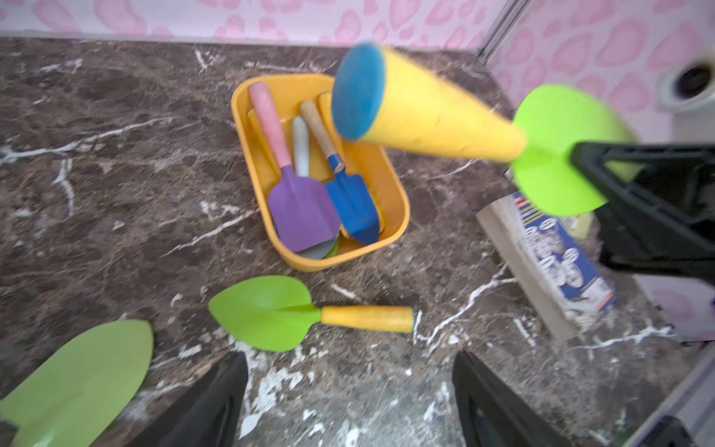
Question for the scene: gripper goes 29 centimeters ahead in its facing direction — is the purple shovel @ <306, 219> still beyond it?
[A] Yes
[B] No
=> B
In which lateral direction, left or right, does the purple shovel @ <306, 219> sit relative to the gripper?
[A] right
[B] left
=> B
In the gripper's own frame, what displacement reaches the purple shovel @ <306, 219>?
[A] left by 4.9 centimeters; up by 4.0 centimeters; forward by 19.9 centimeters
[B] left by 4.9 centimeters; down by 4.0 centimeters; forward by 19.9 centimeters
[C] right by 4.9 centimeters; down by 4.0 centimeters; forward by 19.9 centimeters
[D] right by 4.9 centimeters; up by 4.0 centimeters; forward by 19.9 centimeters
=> B
